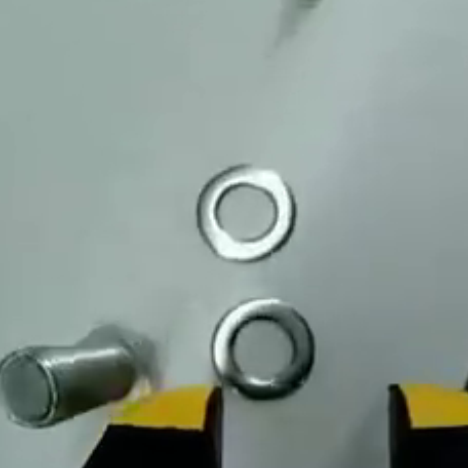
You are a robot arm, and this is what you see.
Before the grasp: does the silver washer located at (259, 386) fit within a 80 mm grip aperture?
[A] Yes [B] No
[A] Yes
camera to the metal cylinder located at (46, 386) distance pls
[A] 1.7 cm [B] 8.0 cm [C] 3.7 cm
[B] 8.0 cm
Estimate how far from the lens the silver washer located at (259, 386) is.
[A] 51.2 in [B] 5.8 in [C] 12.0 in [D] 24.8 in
[B] 5.8 in
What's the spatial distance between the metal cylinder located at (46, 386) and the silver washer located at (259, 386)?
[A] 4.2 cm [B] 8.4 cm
[B] 8.4 cm
